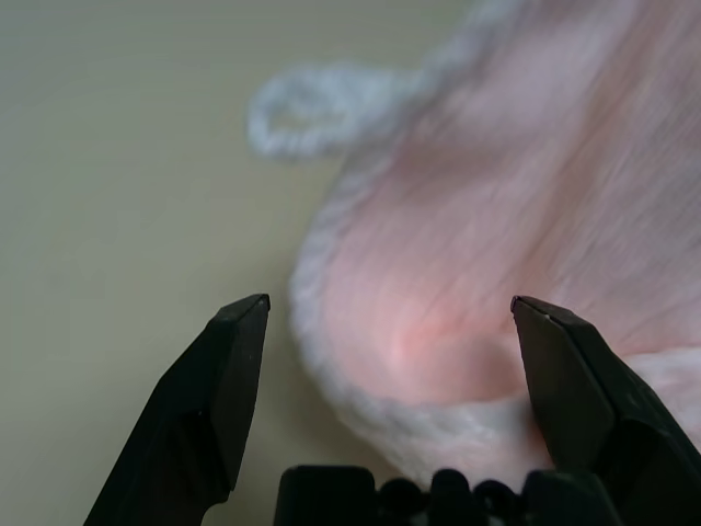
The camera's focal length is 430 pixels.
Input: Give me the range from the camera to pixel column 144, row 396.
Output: 16.4 cm
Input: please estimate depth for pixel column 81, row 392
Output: 16.2 cm
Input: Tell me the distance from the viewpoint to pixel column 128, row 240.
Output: 21.3 cm
